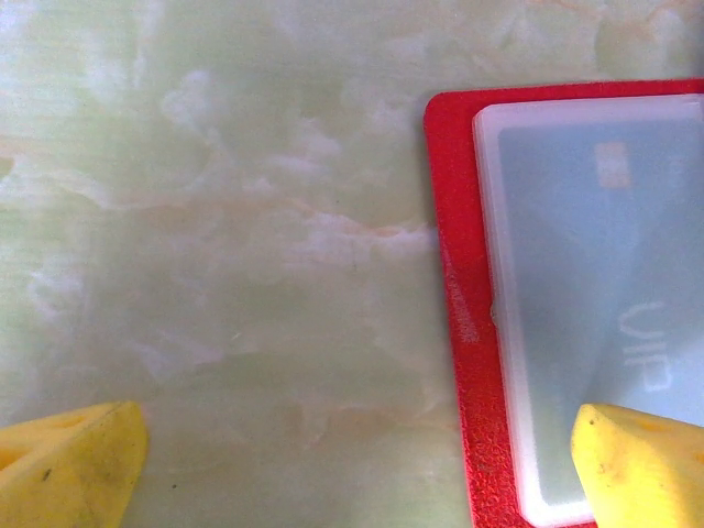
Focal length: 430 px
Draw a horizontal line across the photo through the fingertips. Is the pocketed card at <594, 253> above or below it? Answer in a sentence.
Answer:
The pocketed card at <594, 253> appears above the fingertips in the photo.
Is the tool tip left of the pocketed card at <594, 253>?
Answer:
yes
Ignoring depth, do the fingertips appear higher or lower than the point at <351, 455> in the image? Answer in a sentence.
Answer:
In the image, the fingertips appear higher than the point at <351, 455>.
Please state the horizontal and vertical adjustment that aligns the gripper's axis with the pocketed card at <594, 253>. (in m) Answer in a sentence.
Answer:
Aligning the claw with the pocketed card at <594, 253> in the tool frame takes 0.054 metres to the right and 0.027 metres up.
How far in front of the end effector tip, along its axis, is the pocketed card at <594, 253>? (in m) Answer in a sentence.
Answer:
Along the tool axis, the pocketed card at <594, 253> sits beyond the tool tip by 0.019 metres.
